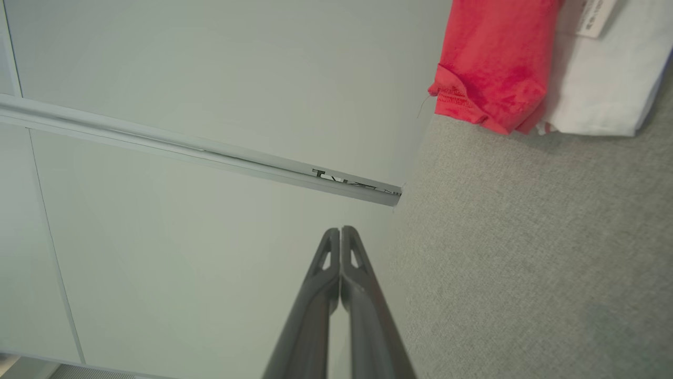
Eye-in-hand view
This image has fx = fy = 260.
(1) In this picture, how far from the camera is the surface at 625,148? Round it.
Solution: 13 cm
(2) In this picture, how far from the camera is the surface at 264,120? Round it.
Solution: 66 cm
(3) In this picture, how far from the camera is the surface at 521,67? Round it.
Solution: 16 cm
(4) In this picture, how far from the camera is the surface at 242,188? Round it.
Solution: 74 cm
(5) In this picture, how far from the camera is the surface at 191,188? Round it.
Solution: 73 cm
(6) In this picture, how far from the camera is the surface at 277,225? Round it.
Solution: 78 cm
